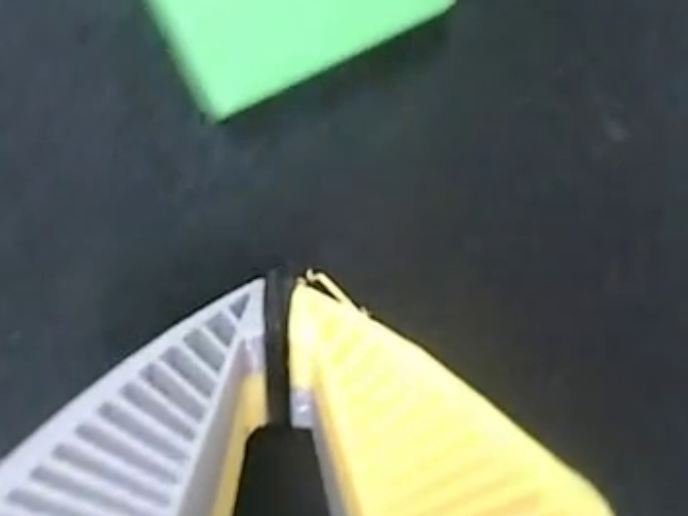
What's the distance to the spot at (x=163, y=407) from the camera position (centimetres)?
Approximately 10.2 centimetres.
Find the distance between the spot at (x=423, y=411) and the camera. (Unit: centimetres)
Its depth is about 10.5 centimetres.
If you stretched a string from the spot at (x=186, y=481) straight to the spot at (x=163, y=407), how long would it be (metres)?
Straight line: 0.012 metres.
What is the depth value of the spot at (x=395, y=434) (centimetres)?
Around 10.1 centimetres.
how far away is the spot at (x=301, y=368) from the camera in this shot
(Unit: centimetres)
It's about 12.2 centimetres away.
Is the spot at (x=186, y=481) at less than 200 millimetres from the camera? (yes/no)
yes
